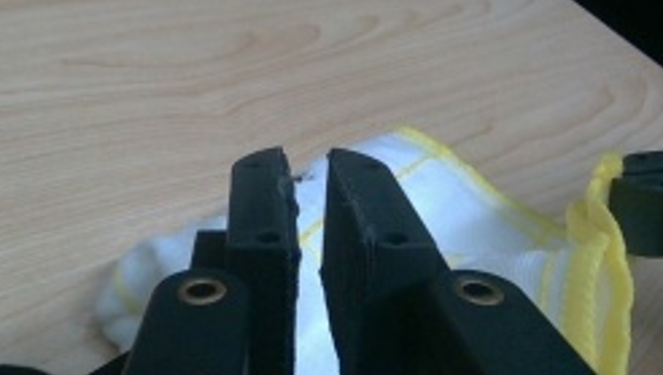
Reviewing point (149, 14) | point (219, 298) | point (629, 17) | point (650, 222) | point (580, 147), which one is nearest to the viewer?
point (219, 298)

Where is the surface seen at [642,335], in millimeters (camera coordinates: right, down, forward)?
(124, 60, 255)

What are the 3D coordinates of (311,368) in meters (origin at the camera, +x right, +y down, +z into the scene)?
(-0.006, 0.045, 0.146)

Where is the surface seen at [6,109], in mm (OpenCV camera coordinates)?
(-119, -29, 199)

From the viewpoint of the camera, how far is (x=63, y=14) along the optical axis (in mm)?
246

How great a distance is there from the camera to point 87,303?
0.17m

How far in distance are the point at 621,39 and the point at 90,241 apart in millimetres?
435

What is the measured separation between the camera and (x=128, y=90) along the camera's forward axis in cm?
23.0

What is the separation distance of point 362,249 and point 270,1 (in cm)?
26.6

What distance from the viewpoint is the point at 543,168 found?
31.1cm

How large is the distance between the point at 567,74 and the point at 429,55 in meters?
0.11

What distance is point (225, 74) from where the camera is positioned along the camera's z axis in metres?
0.26

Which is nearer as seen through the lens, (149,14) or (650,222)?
(650,222)

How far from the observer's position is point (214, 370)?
0.06 metres

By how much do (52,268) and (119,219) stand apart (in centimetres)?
2.9

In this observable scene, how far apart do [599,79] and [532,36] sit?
5.1 cm

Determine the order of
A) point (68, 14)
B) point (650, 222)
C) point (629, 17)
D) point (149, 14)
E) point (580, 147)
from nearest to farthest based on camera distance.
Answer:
point (650, 222) → point (68, 14) → point (149, 14) → point (580, 147) → point (629, 17)

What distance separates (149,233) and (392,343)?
0.13m

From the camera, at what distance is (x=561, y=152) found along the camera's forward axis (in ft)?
1.08

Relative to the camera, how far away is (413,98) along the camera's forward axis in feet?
1.01

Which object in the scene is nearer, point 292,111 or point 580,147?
point 292,111

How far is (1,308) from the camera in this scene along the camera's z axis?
6.03 inches

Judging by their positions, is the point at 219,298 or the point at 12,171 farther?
the point at 12,171
